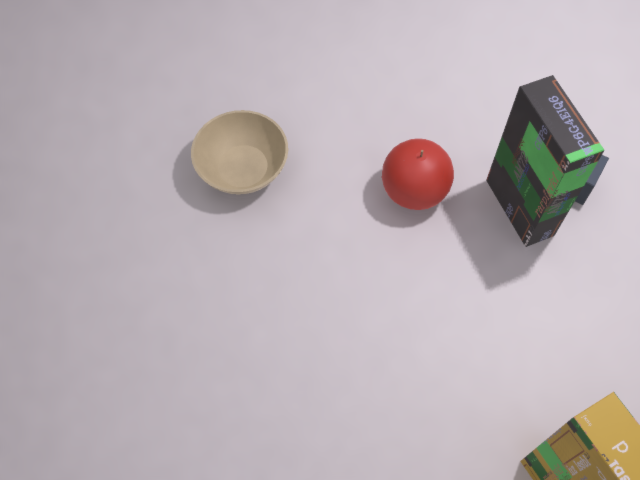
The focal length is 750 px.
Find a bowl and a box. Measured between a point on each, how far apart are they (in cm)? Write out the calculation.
Bowl: pixel (239, 151), depth ≈ 89.0 cm
Box: pixel (542, 160), depth ≈ 72.5 cm
Offset across the image ≈ 31.1 cm
Depth offset = 89.0 - 72.5 = 16.5 cm
Distance = sqrt(offset across the image^2 + depth offset^2) = sqrt(31.1^2 + 16.5^2) = 35.2 cm
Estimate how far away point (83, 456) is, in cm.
73.7
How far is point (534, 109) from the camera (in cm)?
70.6
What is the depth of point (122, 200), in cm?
86.7
